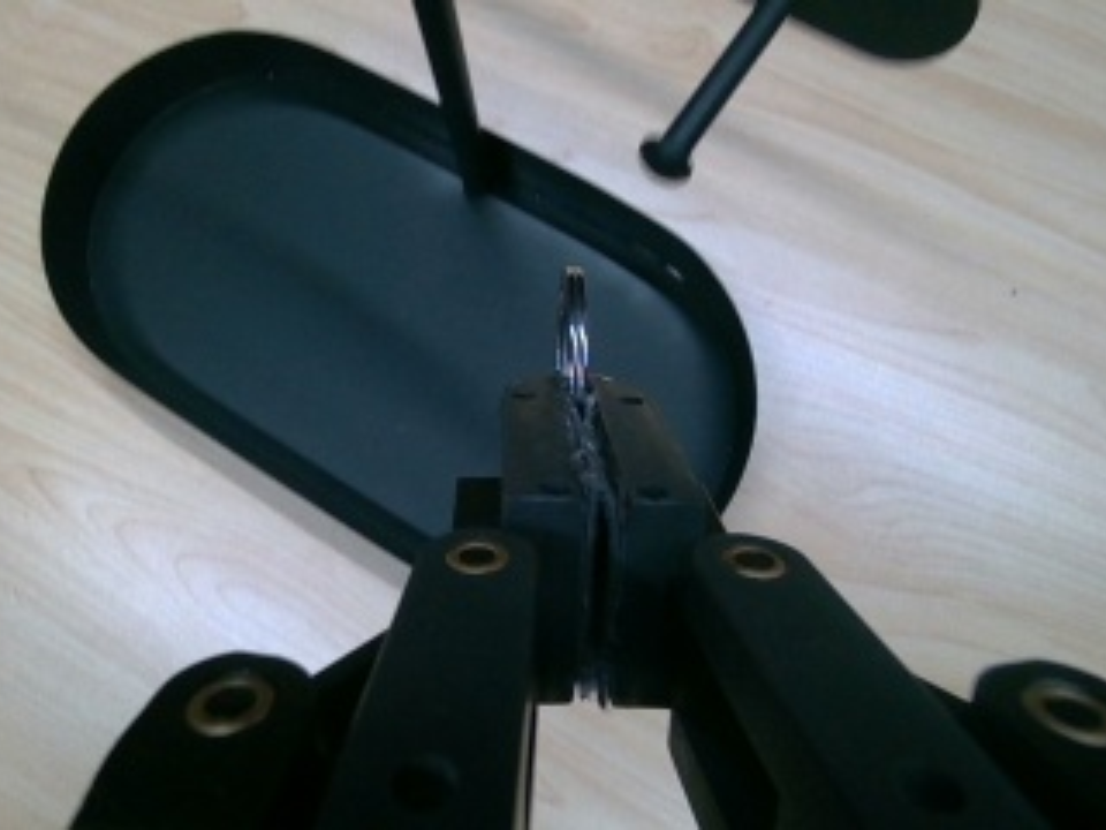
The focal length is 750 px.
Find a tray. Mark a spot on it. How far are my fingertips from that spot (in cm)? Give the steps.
Where the fingertips would meet: at (569, 458), depth ≈ 11.2 cm
Tray: at (209, 261), depth ≈ 32.0 cm
Ahead = object depth - fingertip depth = 32.0 - 11.2 = 20.8 cm
Right of the fingertips ≈ -13.7 cm
Down from the fingertips ≈ -7.2 cm
Distance = √(ahead² + right² + down²) = √(20.8² + (-13.7)² + (-7.2)²) = 25.9 cm
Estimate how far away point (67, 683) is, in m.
0.295
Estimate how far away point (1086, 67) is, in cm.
30.6
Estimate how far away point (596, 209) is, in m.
0.299
